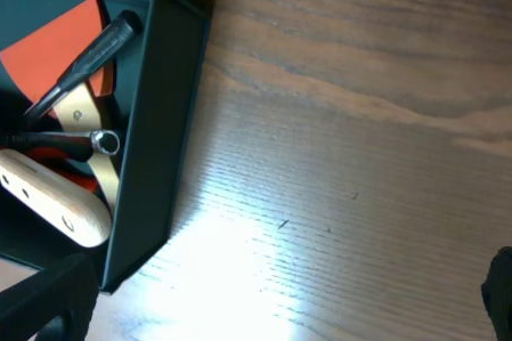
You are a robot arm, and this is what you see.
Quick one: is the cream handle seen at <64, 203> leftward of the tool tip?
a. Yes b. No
a

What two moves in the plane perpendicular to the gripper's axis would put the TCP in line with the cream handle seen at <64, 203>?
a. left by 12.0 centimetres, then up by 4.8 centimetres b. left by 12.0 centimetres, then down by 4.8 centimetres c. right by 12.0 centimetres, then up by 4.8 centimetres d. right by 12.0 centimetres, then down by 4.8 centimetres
b

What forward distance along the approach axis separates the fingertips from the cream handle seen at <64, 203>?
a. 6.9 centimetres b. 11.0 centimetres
b

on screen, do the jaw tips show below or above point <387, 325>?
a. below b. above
b

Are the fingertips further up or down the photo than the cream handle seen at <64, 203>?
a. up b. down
b

